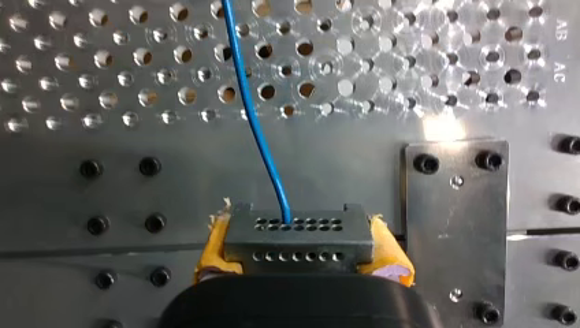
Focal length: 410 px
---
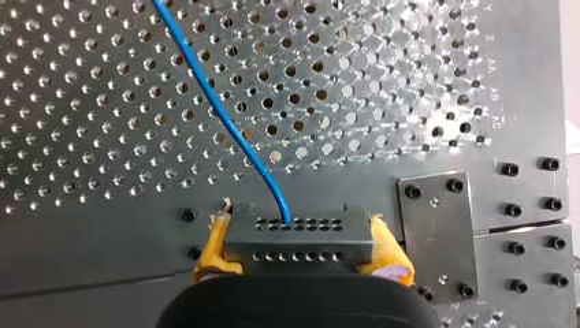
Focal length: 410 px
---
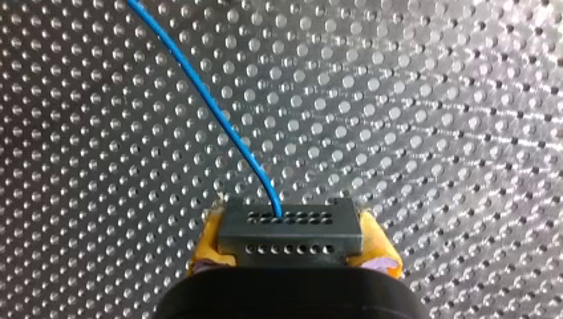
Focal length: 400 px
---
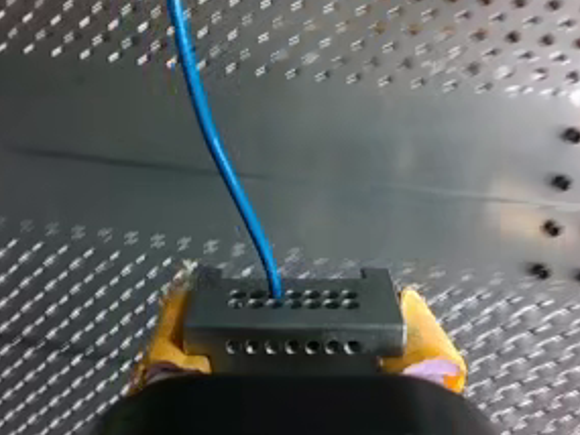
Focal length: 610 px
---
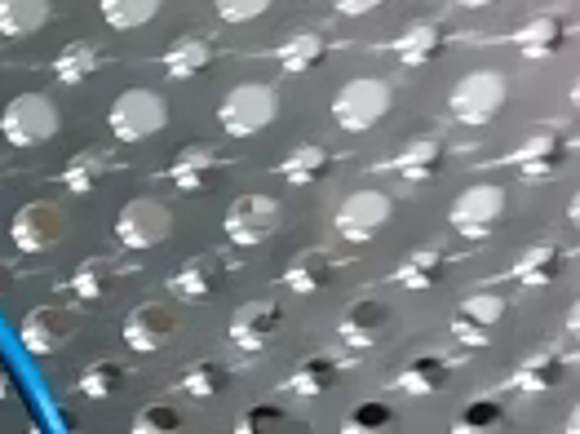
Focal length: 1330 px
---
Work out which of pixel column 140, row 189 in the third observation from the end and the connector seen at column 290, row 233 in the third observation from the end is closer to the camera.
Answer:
connector seen at column 290, row 233 in the third observation from the end
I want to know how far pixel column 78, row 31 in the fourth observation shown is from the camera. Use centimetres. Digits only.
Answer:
40.7
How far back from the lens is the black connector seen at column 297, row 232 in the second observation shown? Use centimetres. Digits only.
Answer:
11.7
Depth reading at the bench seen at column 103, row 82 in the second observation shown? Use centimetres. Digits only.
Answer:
30.4
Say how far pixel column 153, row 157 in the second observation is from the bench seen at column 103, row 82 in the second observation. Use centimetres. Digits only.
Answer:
6.5
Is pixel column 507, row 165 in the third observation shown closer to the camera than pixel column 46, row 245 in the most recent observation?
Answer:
no
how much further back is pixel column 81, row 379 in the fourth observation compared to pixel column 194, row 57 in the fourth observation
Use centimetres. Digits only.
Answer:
8.4
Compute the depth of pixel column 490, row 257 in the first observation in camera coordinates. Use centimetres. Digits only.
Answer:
21.2
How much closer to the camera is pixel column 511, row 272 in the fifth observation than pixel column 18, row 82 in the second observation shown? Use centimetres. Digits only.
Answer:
5.8
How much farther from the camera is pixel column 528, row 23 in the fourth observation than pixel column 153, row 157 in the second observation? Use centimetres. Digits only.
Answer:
6.3
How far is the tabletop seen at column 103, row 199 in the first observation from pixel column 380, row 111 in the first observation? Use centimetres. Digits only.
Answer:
15.0
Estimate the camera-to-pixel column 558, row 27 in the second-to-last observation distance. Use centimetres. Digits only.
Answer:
36.9
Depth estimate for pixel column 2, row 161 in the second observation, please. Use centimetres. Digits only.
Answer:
31.5
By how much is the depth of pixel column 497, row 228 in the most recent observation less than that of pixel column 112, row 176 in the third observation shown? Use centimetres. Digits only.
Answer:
12.4
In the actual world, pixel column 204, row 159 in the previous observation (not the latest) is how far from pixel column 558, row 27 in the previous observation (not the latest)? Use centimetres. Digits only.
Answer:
23.6
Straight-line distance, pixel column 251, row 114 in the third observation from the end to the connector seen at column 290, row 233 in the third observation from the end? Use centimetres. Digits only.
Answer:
23.0
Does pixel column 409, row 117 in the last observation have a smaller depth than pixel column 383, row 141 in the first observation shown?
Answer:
no
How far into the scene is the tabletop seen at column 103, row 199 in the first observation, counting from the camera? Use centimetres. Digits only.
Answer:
21.6
